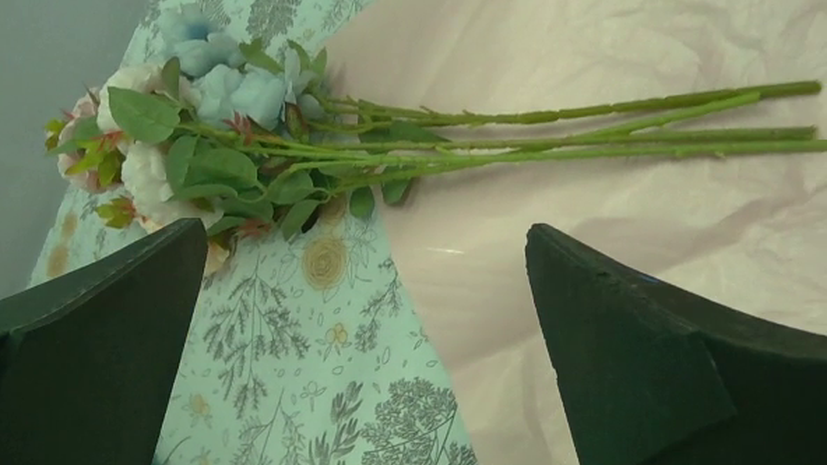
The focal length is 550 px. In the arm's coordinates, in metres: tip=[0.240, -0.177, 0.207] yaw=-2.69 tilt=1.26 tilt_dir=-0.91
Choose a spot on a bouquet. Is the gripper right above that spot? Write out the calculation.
Bouquet: at (232, 134)
Spot straight below the gripper: (547, 293)
Error right in the image ~ -0.176 m
Error up in the image ~ 0.104 m
Image right, in the arm's axes = (cos(yaw), sin(yaw)) = (cos(-2.69), sin(-2.69)) = (-0.900, -0.436)
Image up, in the arm's axes = (-sin(yaw), cos(yaw)) = (0.436, -0.900)
Move = error right * image right + error up * image up = -0.176 * (-0.900, -0.436) + 0.104 * (0.436, -0.900) = (0.204, -0.017) m
New position = tip + move = (0.240, -0.177) + (0.204, -0.017) = (0.444, -0.194) m
Length of the move = sqrt(0.204**2 + (-0.017)**2) = 0.205 m
Lined up (within 0.02 m)? 0.205 >= 0.02, so no
